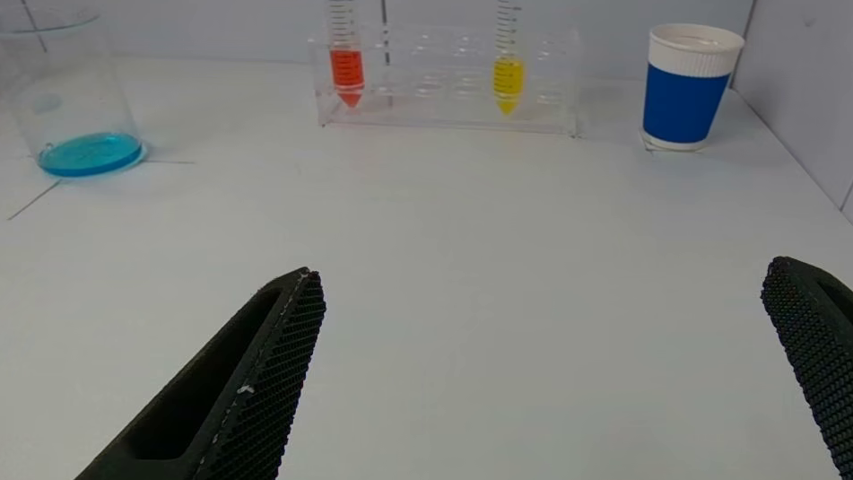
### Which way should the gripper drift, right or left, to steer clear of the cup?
left

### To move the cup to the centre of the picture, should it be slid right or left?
left

